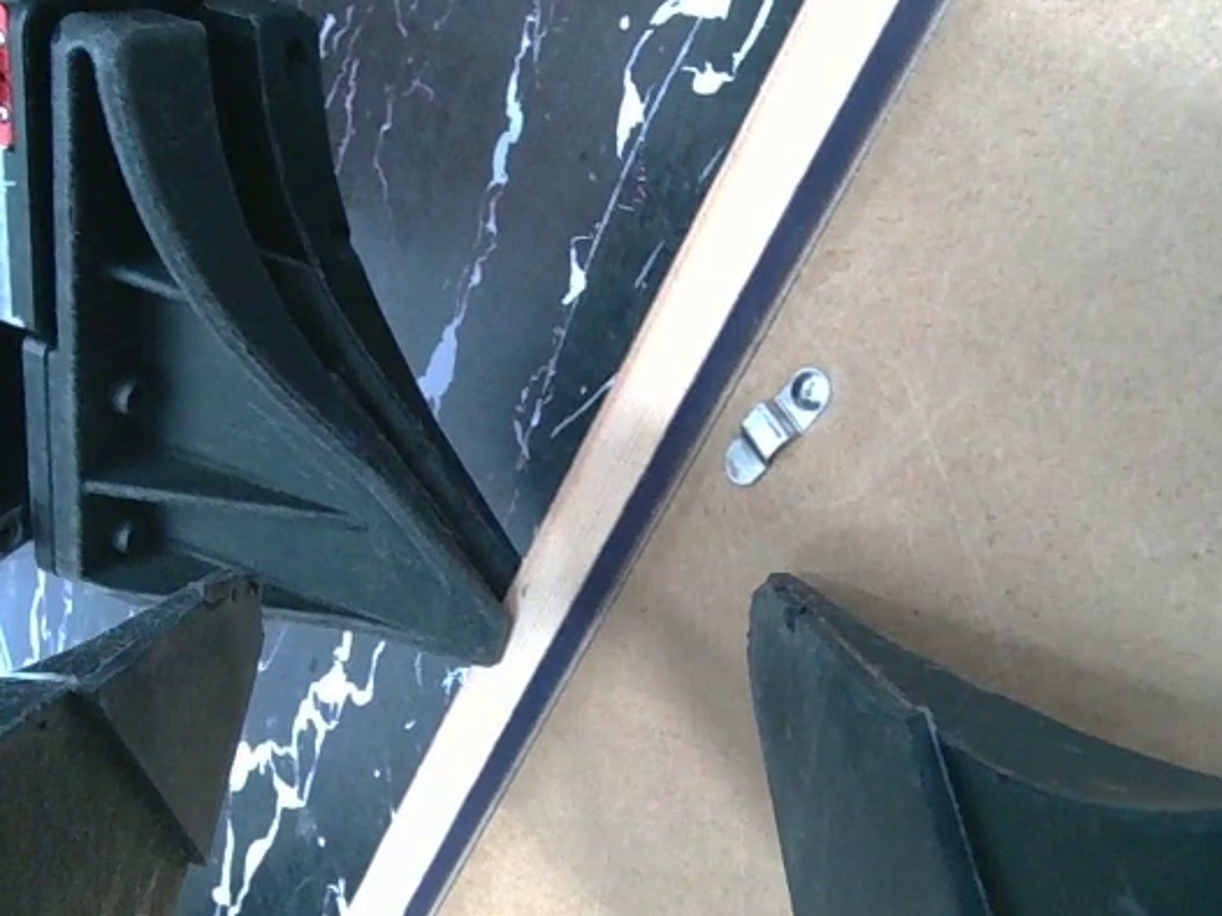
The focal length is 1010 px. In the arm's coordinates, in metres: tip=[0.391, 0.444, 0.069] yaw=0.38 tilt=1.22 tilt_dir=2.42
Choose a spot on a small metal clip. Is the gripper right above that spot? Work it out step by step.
Small metal clip: pixel (782, 418)
Going straight down, the gripper lands at: (669, 594)
Error right in the image ≈ 0.027 m
Error up in the image ≈ 0.026 m
Image right, in the arm's axes = (cos(yaw), sin(yaw)) = (cos(0.38), sin(0.38)) = (0.929, 0.371)
Image up, in the arm's axes = (-sin(yaw), cos(yaw)) = (-0.371, 0.929)
Move = error right × image right + error up × image up = 0.027 × (0.929, 0.371) + 0.026 × (-0.371, 0.929) = (0.015, 0.034) m
Goal = tip + move = (0.391, 0.444) + (0.015, 0.034) = (0.406, 0.478) m
Distance to move = √(0.015² + 0.034²) = 0.037 m
Lined up (within 0.02 m)? 0.037 ≥ 0.02, so no
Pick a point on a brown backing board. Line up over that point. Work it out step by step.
Brown backing board: pixel (1151, 483)
Going straight down, the gripper lands at: (669, 594)
Error right in the image ≈ 0.077 m
Error up in the image ≈ 0.011 m
Image right, in the arm's axes = (cos(yaw), sin(yaw)) = (cos(0.38), sin(0.38)) = (0.929, 0.371)
Image up, in the arm's axes = (-sin(yaw), cos(yaw)) = (-0.371, 0.929)
Move = error right × image right + error up × image up = 0.077 × (0.929, 0.371) + 0.011 × (-0.371, 0.929) = (0.067, 0.039) m
Goal = tip + move = (0.391, 0.444) + (0.067, 0.039) = (0.458, 0.483) m
Distance to move = √(0.067² + 0.039²) = 0.078 m
Lined up before the move (within 0.02 m)? 0.078 ≥ 0.02, so no
